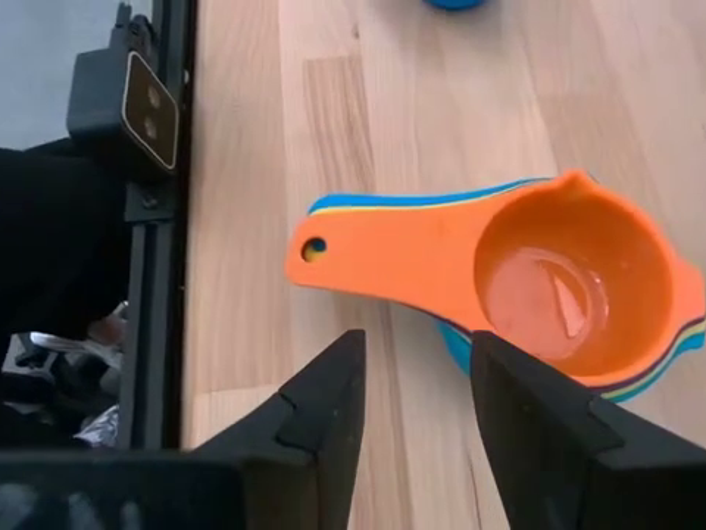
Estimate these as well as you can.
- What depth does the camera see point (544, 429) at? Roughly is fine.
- Its depth is about 3 in.
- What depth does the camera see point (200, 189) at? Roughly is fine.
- Its depth is about 10 in.
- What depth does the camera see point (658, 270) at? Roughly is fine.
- Its depth is about 6 in.
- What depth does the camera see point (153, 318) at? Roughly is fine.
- Its depth is about 9 in.
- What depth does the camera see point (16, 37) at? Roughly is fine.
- Its depth is about 47 in.
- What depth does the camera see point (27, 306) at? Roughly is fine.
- Its depth is about 17 in.
